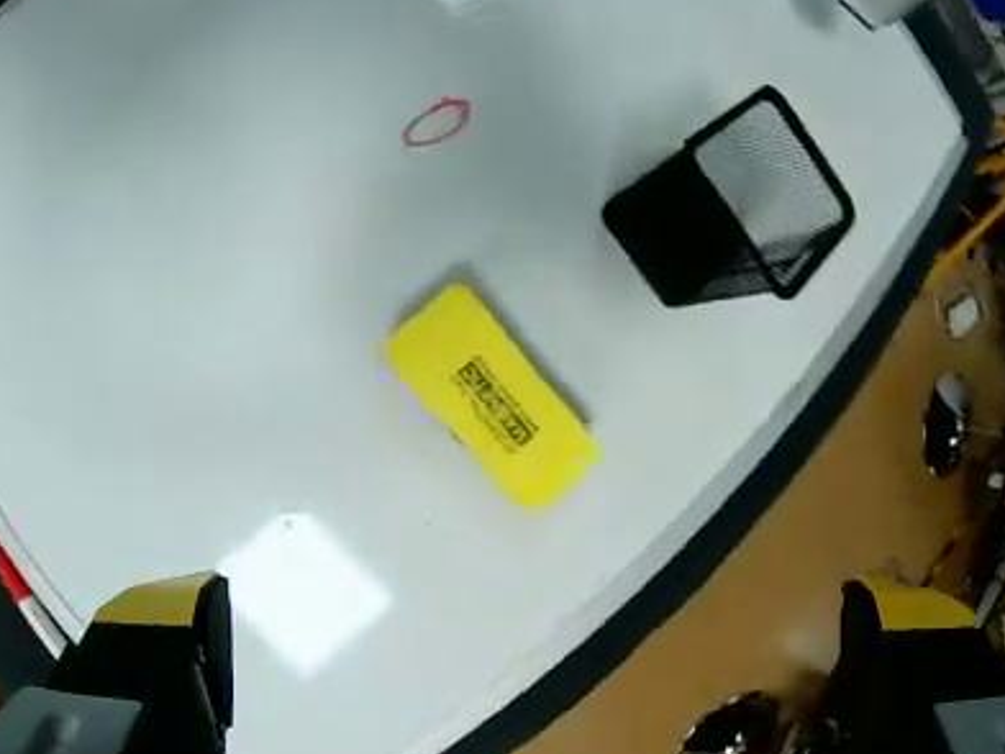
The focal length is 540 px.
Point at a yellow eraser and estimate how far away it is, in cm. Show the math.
Location: (452, 352)
Opposite edges: (419, 313), (567, 487)
Apparent span = √((567 − 419)² + (487 − 313)²) = 228 px
Physical span ≈ 10.8 cm
Depth = focal length × physical span / apparent span = 540 × 10.8 / 228 = 25.6 cm
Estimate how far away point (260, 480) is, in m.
0.24
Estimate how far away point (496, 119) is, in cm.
27.9
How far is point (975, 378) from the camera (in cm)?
159.5
